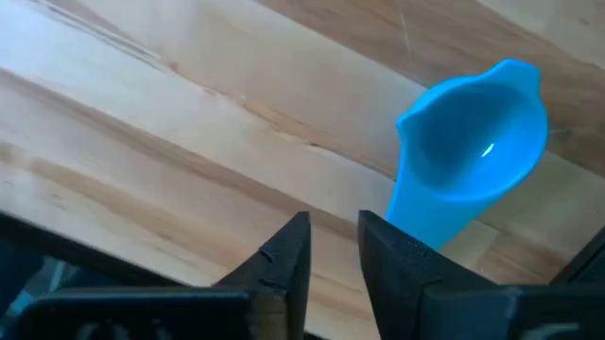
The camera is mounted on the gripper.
end effector to the teal cup at (x=473, y=151) axial: 5.5 cm.
sideways move to the teal cup at (x=473, y=151): Right: 7.4 cm.
